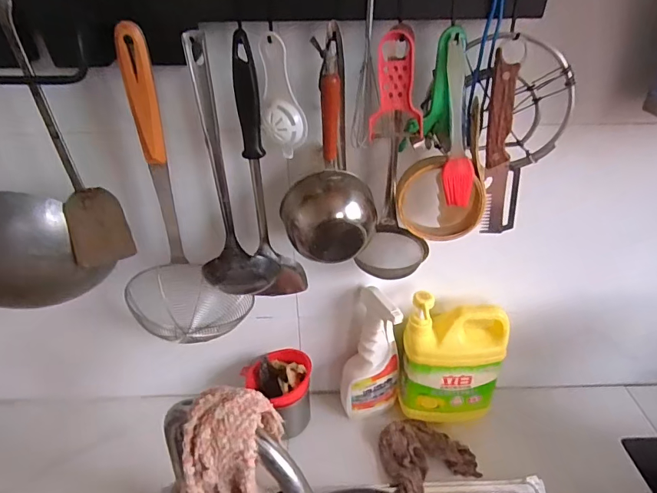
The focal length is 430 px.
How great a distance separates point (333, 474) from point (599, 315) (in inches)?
22.21

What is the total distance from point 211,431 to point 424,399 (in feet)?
1.31

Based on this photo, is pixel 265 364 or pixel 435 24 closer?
pixel 435 24

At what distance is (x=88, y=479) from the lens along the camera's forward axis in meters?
0.67

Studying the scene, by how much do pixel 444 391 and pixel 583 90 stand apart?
18.80 inches

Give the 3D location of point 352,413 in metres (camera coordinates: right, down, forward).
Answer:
(0.040, 0.274, 0.713)

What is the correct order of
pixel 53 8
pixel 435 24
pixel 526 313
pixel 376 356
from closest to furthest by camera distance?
pixel 53 8, pixel 435 24, pixel 376 356, pixel 526 313

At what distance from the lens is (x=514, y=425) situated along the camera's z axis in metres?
0.74

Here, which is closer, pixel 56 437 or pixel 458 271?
pixel 56 437

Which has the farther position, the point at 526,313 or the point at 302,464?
the point at 526,313

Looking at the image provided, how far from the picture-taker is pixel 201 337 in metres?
0.59

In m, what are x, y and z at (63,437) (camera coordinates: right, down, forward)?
(-0.417, 0.300, 0.683)

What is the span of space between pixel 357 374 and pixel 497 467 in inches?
11.99

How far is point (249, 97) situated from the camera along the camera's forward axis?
43.2 centimetres

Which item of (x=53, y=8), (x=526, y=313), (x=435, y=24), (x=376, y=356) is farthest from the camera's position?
(x=526, y=313)

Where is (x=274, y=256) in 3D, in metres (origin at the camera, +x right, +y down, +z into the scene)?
(-0.065, 0.012, 0.524)

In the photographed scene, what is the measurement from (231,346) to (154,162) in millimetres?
450

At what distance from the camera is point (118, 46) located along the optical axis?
0.40 meters

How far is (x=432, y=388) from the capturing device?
65.3cm

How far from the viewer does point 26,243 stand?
0.48 meters

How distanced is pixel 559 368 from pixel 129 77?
874 millimetres

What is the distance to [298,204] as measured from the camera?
0.48m

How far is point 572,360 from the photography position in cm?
83.6
